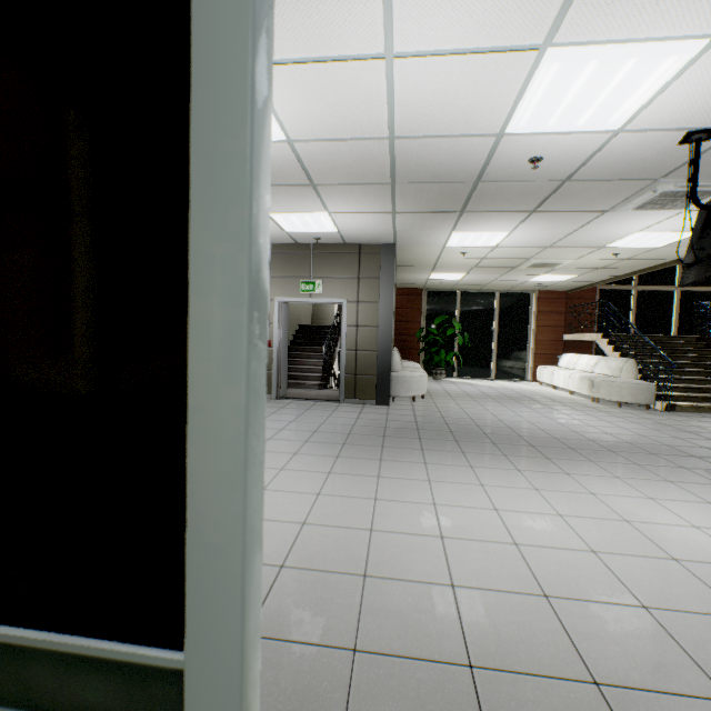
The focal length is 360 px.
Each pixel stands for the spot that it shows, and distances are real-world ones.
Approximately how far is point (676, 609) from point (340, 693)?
184 centimetres

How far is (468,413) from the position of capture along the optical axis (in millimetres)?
6801

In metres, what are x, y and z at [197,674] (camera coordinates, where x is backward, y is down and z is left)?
(-0.43, 0.39, 0.19)

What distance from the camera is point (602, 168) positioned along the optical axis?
150 inches

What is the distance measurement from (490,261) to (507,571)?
7571mm

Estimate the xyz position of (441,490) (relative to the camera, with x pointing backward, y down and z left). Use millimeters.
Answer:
(-3287, 1248, -796)

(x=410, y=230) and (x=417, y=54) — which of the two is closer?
(x=417, y=54)

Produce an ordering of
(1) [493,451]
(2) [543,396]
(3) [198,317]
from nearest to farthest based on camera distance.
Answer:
1. (3) [198,317]
2. (1) [493,451]
3. (2) [543,396]

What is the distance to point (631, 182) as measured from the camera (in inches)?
163

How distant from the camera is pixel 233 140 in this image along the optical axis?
396 millimetres

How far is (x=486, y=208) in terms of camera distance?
508 centimetres

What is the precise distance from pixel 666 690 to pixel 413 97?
374 cm

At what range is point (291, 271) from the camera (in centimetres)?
744

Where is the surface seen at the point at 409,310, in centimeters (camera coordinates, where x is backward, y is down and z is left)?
(-1330, -168, -202)

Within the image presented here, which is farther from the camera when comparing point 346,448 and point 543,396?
point 543,396

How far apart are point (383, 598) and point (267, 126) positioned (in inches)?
85.3

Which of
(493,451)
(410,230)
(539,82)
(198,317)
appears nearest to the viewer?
(198,317)

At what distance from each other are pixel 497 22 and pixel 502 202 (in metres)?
2.98

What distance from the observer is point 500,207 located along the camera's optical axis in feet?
16.5

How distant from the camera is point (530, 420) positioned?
21.0ft

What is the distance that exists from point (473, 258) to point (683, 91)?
218 inches

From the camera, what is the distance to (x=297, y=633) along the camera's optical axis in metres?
1.65

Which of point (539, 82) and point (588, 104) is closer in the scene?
point (539, 82)
